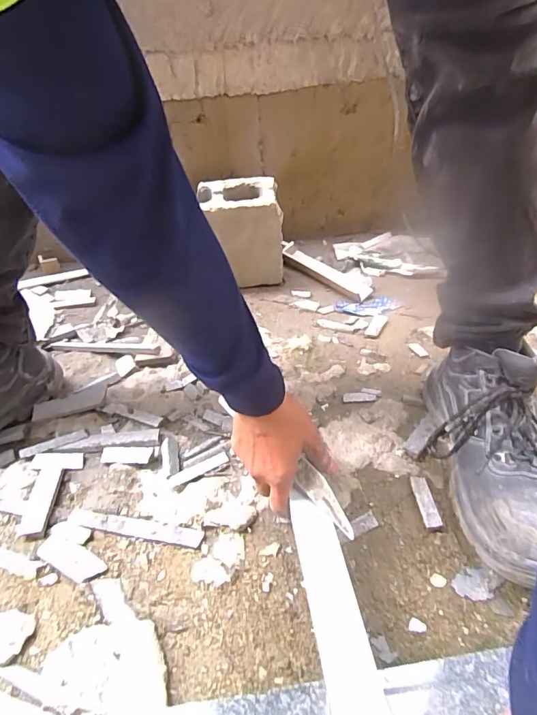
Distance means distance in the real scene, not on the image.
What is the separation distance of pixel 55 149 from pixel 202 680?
411mm

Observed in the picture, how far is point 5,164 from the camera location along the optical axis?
0.726 feet

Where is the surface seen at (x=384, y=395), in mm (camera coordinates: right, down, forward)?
(169, 55, 625)

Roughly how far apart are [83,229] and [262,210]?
2.128 feet

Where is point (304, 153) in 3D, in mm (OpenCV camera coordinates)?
(84, -470, 985)

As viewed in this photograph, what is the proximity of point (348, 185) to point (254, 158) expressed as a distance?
23.7cm

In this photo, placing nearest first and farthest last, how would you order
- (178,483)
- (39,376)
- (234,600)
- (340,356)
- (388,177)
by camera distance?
1. (234,600)
2. (178,483)
3. (39,376)
4. (340,356)
5. (388,177)

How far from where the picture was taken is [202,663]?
0.38m

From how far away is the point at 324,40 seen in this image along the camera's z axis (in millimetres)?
866

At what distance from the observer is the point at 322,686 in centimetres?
32.5

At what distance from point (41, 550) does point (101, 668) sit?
0.493 ft

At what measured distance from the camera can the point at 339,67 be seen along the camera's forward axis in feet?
2.94

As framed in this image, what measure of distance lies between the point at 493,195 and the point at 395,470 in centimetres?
31.8

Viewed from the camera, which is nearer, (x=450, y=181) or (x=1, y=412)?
(x=450, y=181)

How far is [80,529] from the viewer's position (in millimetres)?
469

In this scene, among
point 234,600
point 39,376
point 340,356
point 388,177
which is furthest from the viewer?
point 388,177

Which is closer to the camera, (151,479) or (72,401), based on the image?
(151,479)

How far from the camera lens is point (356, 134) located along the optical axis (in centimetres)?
96.7

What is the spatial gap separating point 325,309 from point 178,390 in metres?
0.37

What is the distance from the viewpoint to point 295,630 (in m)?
0.39

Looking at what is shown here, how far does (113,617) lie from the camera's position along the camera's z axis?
39.9 cm

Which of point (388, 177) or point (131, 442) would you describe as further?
point (388, 177)

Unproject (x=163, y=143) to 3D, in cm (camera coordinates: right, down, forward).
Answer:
(-5.9, -12.1, 24.1)
